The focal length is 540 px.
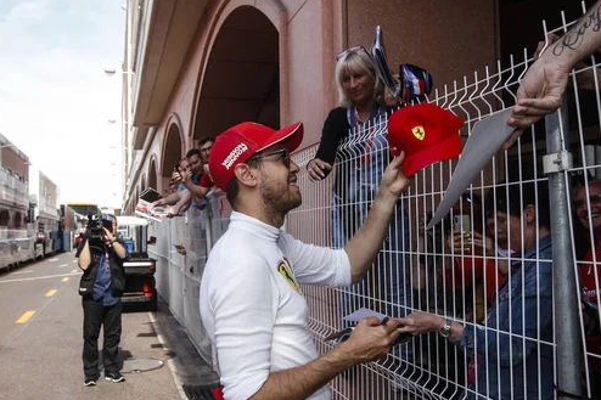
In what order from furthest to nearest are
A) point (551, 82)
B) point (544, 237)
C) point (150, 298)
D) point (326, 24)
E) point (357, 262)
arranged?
1. point (150, 298)
2. point (326, 24)
3. point (357, 262)
4. point (544, 237)
5. point (551, 82)

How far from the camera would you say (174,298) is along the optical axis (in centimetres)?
1080

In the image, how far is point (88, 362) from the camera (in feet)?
20.6

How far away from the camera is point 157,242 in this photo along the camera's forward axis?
1432cm

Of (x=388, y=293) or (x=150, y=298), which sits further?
(x=150, y=298)

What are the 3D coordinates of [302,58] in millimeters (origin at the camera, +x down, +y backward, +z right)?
(-1354, -5247, 16)

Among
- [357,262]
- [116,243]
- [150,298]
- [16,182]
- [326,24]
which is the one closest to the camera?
[357,262]

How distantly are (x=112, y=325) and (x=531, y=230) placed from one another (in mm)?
5744

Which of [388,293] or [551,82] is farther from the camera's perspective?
[388,293]

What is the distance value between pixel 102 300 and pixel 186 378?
140cm

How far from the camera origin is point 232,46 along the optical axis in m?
8.60

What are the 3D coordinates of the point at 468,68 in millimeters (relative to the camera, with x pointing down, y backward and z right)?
(-1074, -4524, 1376)

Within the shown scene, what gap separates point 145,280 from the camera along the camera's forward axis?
11.6 m

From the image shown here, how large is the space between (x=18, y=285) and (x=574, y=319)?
18.7m

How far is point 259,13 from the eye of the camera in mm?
7450

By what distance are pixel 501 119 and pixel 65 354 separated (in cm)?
775

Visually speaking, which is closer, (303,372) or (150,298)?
(303,372)

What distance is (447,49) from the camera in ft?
14.7

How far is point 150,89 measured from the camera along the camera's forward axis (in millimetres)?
14230

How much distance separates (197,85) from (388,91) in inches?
293

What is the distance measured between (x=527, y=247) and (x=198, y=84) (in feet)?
28.6

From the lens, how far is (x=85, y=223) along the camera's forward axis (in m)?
6.88

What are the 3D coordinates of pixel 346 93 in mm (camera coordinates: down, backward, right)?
(-666, -3408, 282)
